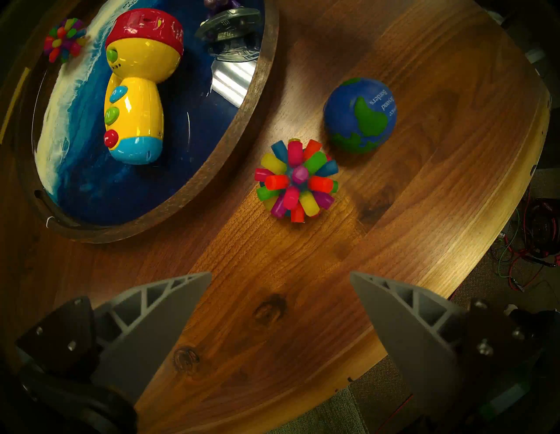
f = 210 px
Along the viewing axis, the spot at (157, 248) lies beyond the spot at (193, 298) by 15.3 cm.
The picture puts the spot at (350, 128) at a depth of 16.3 cm.
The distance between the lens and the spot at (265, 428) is 26.4 cm.
